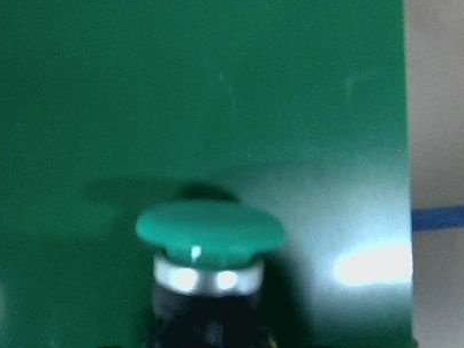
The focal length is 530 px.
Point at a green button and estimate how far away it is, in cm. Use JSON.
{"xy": [203, 234], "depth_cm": 14.0}
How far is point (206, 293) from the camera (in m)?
0.139
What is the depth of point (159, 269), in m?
0.146
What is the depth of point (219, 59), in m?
0.152
